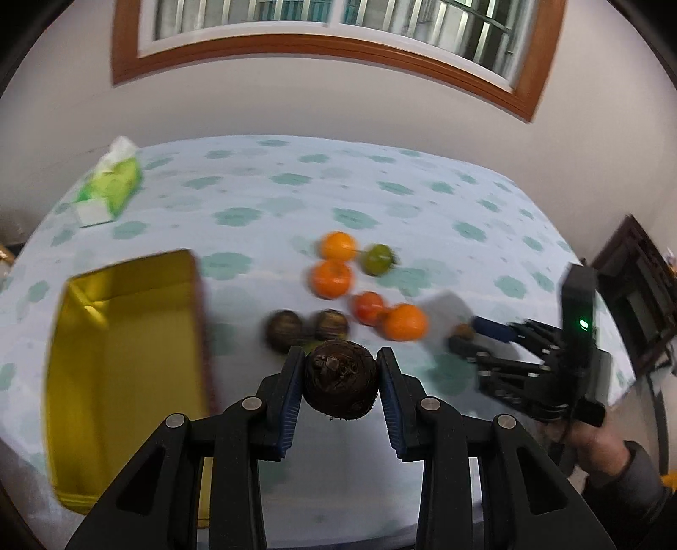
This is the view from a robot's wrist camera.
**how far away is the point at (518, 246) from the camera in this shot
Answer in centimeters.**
That's 41.3 centimeters.

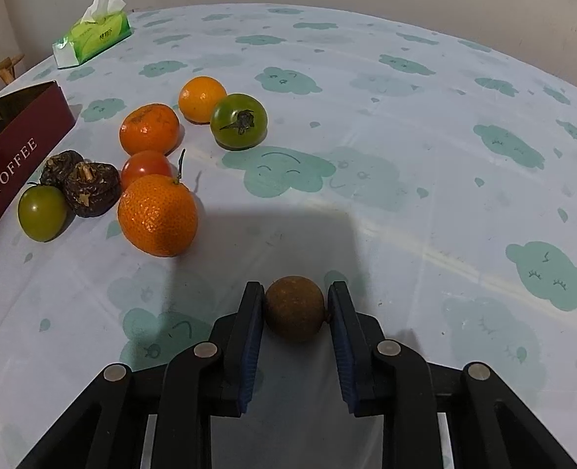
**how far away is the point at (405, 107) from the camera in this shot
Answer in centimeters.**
That's 22.1 centimeters.

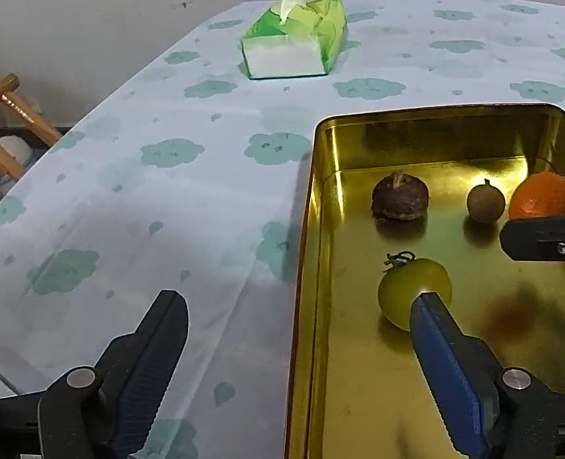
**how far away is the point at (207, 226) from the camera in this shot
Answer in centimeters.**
That's 28.3 centimeters.

